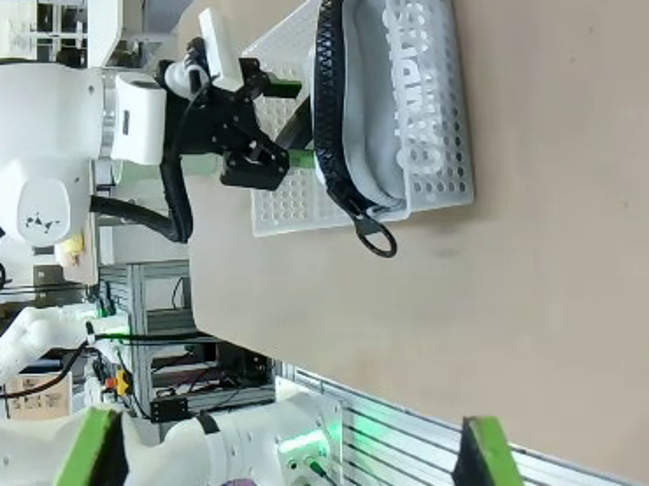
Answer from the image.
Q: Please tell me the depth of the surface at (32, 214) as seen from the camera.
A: 49.3 centimetres, roughly.
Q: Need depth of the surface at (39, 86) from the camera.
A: Its depth is about 49.1 centimetres.
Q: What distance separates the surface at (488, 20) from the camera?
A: Close to 49.3 centimetres.
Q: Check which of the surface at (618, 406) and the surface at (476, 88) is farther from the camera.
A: The surface at (476, 88) is the farther one.
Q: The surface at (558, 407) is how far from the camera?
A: Looks like 48.6 centimetres.
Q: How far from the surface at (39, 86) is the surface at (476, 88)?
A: I get 37.0 centimetres.
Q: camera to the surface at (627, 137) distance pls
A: The camera is 38.9 centimetres from the surface at (627, 137).
